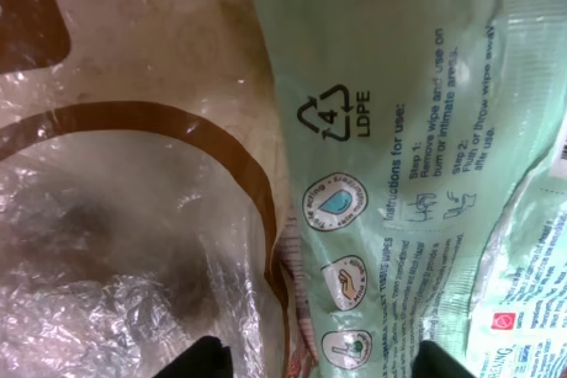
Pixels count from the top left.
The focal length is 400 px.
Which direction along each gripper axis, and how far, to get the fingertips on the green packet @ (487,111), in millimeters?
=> 33 right, 57 up, 7 forward
